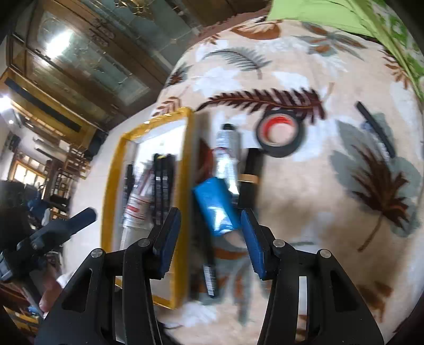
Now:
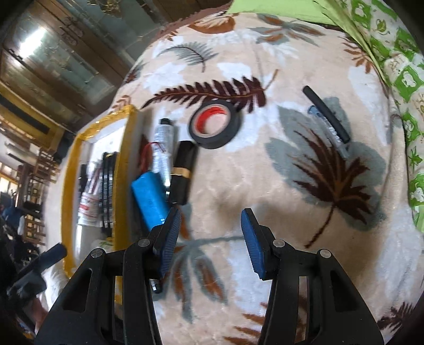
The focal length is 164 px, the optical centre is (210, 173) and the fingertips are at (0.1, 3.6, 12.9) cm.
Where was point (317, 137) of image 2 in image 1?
[370, 152]
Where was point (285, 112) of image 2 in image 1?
[343, 126]
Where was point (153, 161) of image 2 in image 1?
[216, 166]
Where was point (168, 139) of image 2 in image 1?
[233, 145]
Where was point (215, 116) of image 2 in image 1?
[280, 125]
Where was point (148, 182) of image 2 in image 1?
[214, 188]
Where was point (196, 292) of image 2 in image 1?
[256, 296]
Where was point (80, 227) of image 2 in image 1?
[127, 229]
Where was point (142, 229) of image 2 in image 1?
[204, 235]
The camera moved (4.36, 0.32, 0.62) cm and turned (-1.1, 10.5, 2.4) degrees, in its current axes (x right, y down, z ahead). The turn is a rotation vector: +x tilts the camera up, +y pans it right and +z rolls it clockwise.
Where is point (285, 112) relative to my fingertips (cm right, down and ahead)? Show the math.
Same point in image 1: (343, 126)
Lens distortion: too large to triangulate
Depth by eye ≈ 16.0 cm
Right of the camera ≈ 8.4 cm
Down from the camera ≈ -6.8 cm
From the fingertips = (right, down, depth) - fingertips = (8.4, -6.8, 16.0) - (0.1, 3.6, 12.9) = (8.3, -10.4, 3.1) cm
Between the fingers? no
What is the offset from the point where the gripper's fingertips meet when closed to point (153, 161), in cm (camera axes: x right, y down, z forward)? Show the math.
Same point in image 1: (216, 166)
Lens distortion: too large to triangulate
Depth by eye ≈ 20.3 cm
Right of the camera ≈ -7.3 cm
Down from the camera ≈ -1.6 cm
From the fingertips = (right, down, depth) - fingertips = (-7.3, -1.6, 20.3) - (0.1, 3.6, 12.9) = (-7.4, -5.2, 7.4) cm
Between the fingers? no
